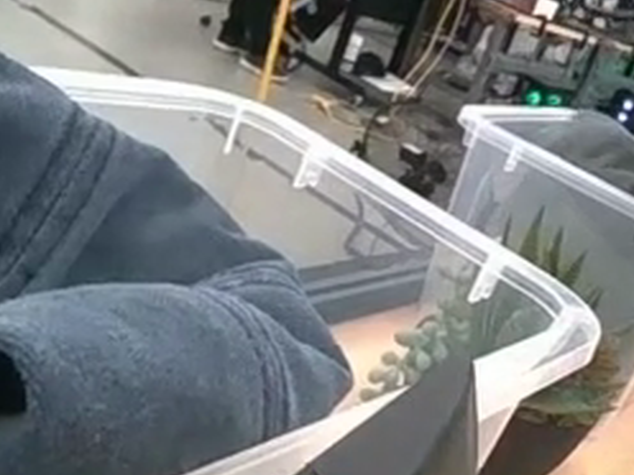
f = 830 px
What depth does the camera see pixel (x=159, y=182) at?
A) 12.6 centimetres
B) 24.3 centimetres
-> B
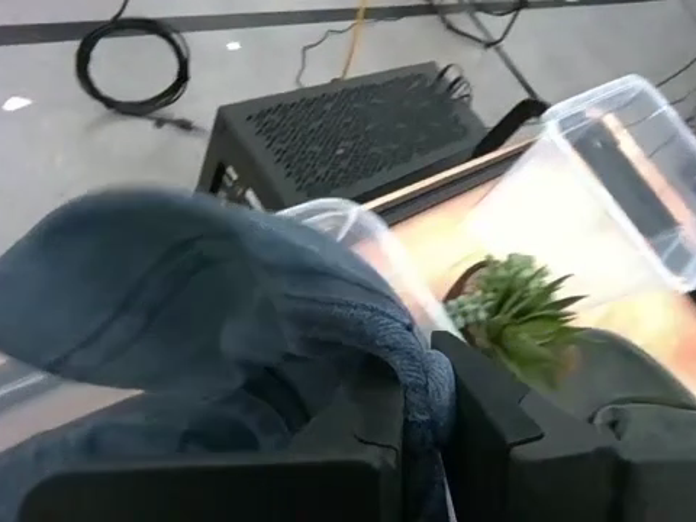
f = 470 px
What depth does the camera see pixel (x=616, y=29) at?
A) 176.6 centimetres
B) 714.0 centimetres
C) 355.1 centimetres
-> C
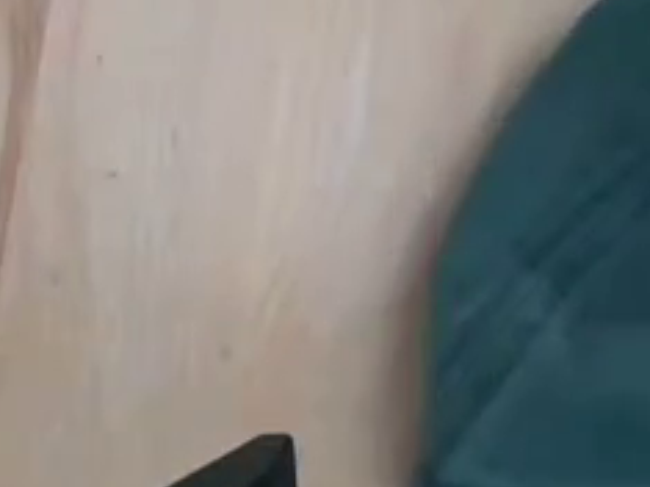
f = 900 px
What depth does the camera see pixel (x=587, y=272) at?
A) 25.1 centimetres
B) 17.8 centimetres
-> B
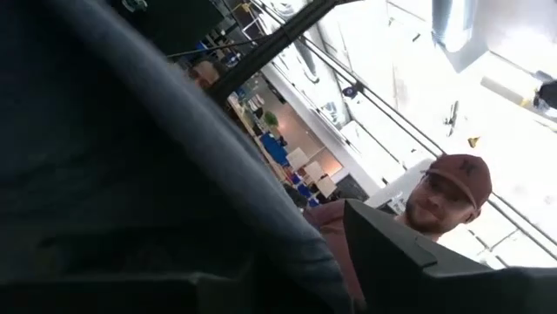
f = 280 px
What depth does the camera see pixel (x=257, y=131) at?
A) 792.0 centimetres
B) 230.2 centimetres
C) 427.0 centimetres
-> C
